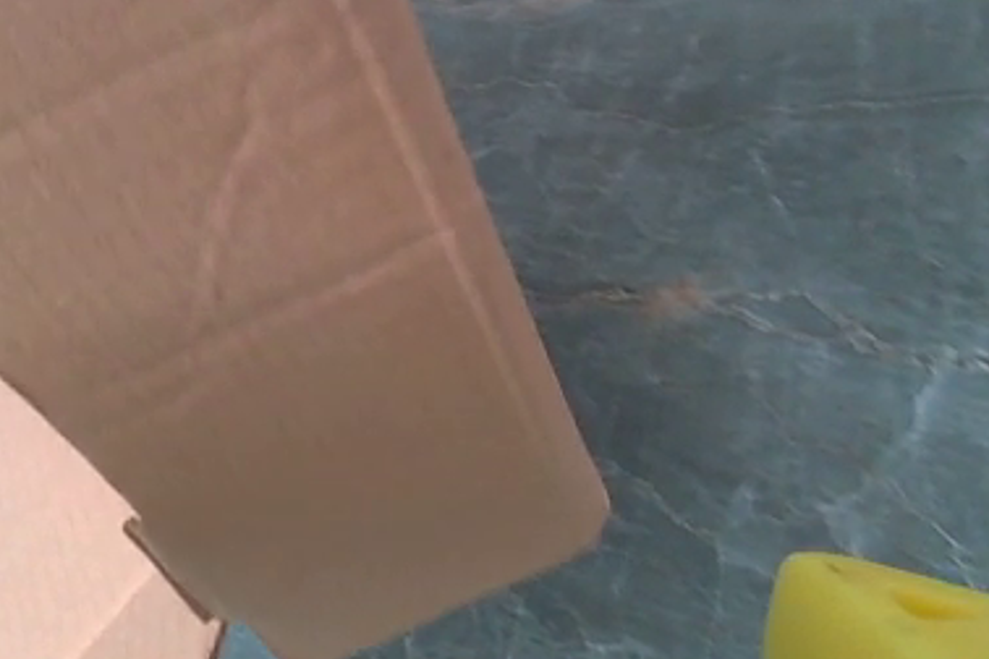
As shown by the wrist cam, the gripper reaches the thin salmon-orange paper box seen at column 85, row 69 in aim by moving up.
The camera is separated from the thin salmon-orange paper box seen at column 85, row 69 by 76 millimeters.
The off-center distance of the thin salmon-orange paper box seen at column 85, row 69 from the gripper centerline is 21 millimeters left.
